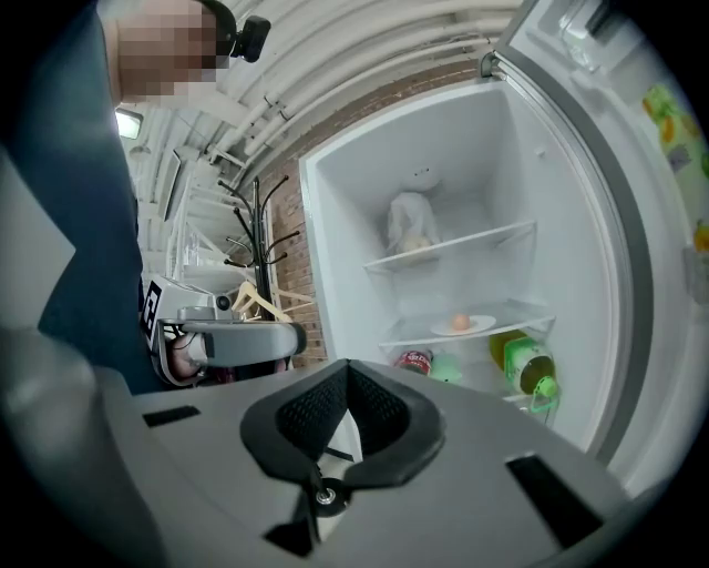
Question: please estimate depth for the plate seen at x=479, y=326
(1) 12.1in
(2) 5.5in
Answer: 1

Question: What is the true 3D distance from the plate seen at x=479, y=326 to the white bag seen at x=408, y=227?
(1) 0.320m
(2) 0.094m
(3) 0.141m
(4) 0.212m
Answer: 1

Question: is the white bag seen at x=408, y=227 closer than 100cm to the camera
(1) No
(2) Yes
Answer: 2

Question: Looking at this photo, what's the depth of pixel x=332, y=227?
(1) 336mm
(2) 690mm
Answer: 1

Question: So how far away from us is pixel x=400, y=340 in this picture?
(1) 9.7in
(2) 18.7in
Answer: 2

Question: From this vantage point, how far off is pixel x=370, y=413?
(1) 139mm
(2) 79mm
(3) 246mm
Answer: 2

